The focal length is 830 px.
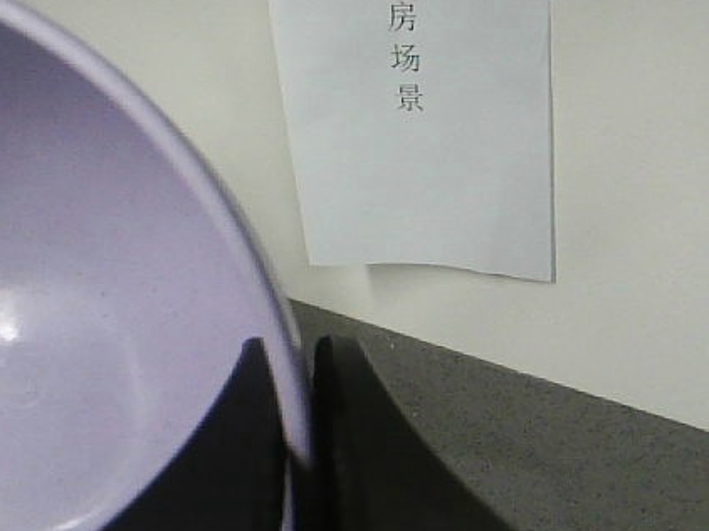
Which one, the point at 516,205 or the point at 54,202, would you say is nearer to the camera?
the point at 54,202

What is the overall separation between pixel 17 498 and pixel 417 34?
0.51m

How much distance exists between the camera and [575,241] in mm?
659

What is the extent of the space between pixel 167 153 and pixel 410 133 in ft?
1.87

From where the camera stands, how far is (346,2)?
61.6cm

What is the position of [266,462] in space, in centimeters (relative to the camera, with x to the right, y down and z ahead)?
(-0.9, 2.0, 8.5)

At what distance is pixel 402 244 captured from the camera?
0.73 meters

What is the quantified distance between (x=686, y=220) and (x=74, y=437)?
0.52 m

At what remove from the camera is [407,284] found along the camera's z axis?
79.1cm

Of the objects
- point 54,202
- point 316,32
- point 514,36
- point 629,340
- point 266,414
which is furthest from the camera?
point 629,340

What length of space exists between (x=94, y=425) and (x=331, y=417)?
0.317 ft

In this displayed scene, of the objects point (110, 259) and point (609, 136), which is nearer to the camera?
point (110, 259)

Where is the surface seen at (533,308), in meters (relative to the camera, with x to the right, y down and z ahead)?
(0.151, 0.035, 0.719)

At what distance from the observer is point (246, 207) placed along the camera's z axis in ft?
2.83

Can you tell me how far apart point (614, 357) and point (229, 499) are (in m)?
0.66

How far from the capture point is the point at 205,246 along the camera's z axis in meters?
0.15

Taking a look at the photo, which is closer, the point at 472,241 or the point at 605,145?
the point at 605,145

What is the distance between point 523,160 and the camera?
0.65m

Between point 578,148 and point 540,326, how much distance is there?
176 millimetres

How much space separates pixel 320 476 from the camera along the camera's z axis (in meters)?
0.10

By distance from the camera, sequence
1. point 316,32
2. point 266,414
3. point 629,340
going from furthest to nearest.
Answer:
point 629,340 > point 316,32 > point 266,414

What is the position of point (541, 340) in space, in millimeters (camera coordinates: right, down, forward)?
(160, 63, 732)

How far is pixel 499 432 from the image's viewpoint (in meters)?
0.71
